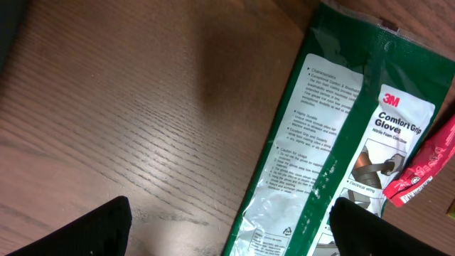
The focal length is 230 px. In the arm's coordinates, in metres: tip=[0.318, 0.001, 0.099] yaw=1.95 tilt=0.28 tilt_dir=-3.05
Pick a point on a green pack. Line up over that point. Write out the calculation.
Green pack: at (370, 80)
Where the gripper would land: (218, 143)
Error right in the image ≈ 0.125 m
Error up in the image ≈ 0.055 m
Image right, in the arm's axes = (cos(yaw), sin(yaw)) = (cos(1.95), sin(1.95)) = (-0.370, 0.929)
Image up, in the arm's axes = (-sin(yaw), cos(yaw)) = (-0.929, -0.370)
Move = error right × image right + error up × image up = 0.125 × (-0.370, 0.929) + 0.055 × (-0.929, -0.370) = (-0.097, 0.096) m
Target = tip + move = (0.318, 0.001) + (-0.097, 0.096) = (0.221, 0.097) m
Distance to move = √((-0.097)² + 0.096²) = 0.136 m
Lined up before moving (within 0.02 m)? 0.136 ≥ 0.02, so no
